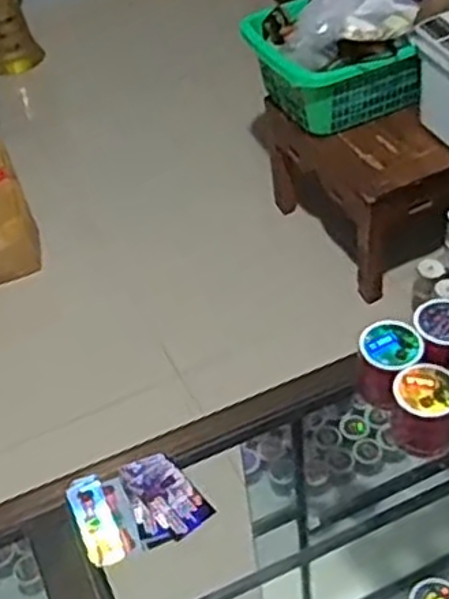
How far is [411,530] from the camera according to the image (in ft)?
4.182

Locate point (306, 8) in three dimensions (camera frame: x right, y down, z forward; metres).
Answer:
(0.189, -0.673, 1.909)

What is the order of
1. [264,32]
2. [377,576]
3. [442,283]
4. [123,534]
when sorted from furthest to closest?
[264,32], [442,283], [377,576], [123,534]

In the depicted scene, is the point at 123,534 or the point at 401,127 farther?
the point at 401,127

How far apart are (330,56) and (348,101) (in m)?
0.106

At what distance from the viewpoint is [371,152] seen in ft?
6.057

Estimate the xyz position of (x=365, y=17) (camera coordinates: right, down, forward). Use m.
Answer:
(0.306, -0.615, 1.799)

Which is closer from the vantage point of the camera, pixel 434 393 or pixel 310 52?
pixel 434 393

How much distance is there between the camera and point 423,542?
127.3cm

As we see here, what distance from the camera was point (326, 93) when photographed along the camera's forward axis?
1.827 metres

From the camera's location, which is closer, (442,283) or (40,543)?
(40,543)

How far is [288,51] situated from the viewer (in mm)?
1829

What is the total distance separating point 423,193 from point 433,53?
11.55 inches

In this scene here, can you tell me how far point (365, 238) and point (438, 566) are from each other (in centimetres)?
79.5

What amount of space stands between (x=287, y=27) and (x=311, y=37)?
173 millimetres

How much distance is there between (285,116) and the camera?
2.007 m

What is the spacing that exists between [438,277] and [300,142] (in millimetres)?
512

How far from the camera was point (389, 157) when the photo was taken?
1.828m

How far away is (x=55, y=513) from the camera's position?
703 millimetres

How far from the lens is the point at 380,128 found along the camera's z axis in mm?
1897

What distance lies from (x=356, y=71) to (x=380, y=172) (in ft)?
0.751

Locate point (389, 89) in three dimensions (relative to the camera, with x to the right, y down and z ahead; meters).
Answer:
(0.367, -0.468, 1.845)

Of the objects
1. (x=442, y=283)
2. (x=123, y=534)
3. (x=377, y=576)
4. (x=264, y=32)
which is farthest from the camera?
(x=264, y=32)
